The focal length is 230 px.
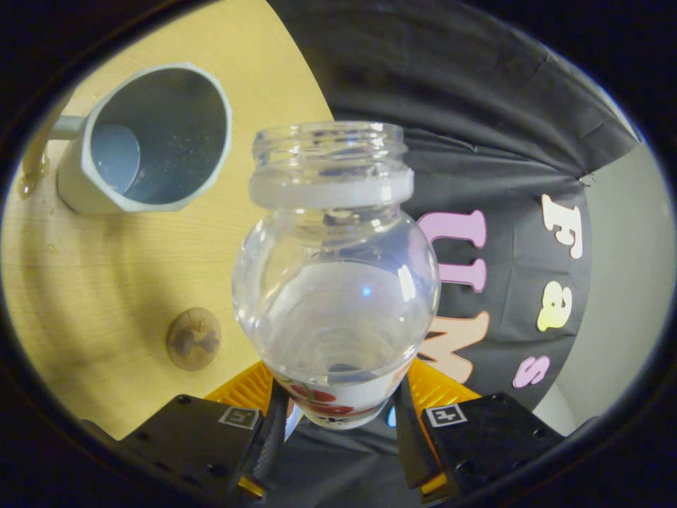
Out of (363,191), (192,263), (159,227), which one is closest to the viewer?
(363,191)

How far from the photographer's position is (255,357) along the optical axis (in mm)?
376

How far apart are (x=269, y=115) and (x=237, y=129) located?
0.107 metres

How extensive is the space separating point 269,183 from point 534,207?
3.971 ft

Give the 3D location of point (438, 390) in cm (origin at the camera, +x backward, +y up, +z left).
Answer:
(-8.4, -7.4, -4.7)

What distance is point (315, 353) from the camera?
6.2 cm

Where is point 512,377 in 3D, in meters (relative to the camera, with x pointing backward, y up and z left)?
(-0.667, -0.630, -0.781)

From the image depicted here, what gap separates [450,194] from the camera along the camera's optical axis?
839mm

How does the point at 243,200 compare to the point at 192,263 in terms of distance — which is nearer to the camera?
the point at 192,263

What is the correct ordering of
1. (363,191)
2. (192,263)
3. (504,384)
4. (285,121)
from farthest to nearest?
(504,384), (285,121), (192,263), (363,191)

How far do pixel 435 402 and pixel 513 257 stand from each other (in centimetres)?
96.5

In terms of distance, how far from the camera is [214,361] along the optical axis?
276mm

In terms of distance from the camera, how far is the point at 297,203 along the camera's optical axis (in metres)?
0.055

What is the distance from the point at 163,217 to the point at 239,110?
234 mm

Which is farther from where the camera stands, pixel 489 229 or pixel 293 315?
pixel 489 229

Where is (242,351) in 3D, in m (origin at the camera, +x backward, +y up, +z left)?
(-0.345, -0.191, 0.168)

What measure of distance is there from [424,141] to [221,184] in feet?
3.137

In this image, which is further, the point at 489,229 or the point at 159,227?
the point at 489,229

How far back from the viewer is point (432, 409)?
6.5 cm

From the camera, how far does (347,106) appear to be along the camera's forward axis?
0.812 meters

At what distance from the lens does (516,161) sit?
82.0 cm

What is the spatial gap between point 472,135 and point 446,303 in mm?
879

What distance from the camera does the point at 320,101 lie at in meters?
0.539
